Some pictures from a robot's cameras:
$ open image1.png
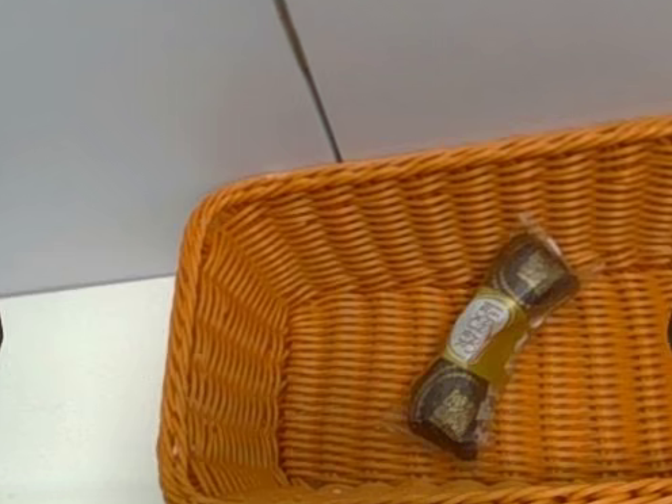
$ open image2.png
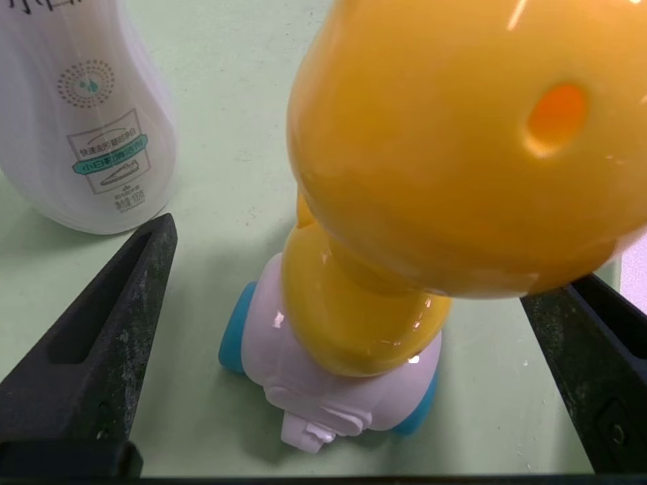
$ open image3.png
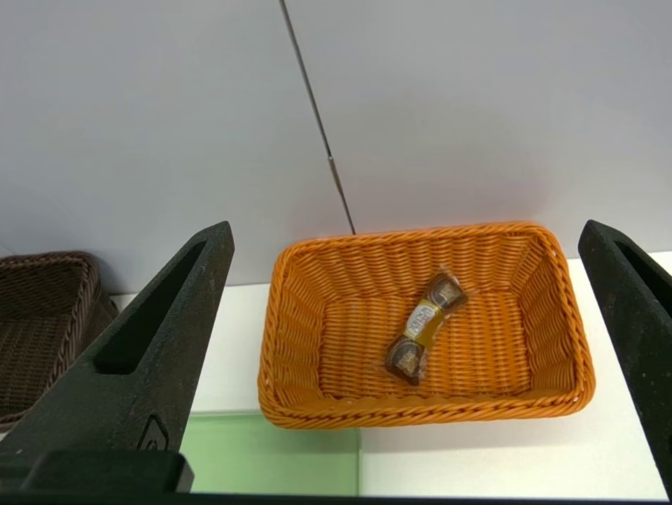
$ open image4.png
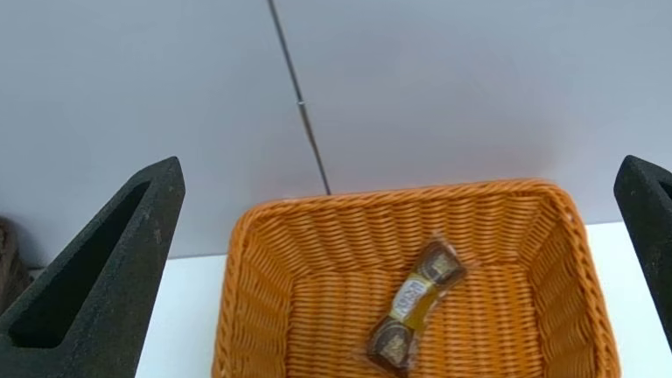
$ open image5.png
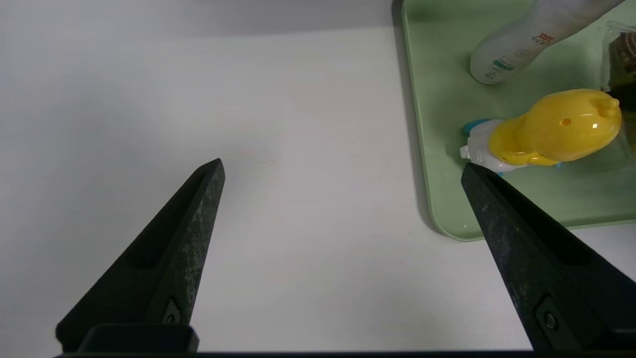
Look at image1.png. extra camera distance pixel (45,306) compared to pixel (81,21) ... 19 cm
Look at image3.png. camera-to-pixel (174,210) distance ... 48 cm
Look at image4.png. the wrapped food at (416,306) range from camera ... 47 cm
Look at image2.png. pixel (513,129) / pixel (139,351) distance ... 8 cm
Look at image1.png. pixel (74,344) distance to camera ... 57 cm
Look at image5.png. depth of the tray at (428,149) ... 32 cm
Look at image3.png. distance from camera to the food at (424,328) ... 46 cm
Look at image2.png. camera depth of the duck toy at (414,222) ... 5 cm
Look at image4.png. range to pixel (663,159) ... 48 cm
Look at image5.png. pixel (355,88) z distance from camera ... 32 cm
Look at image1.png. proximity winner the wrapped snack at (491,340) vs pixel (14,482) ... The wrapped snack at (491,340)
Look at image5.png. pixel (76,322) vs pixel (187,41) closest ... Pixel (76,322)
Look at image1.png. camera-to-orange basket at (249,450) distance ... 46 cm
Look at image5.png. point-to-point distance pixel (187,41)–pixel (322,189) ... 20 cm
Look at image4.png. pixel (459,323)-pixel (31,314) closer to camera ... Pixel (31,314)
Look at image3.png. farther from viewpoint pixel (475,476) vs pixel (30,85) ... Pixel (475,476)
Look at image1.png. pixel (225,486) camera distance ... 42 cm
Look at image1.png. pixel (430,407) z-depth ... 44 cm
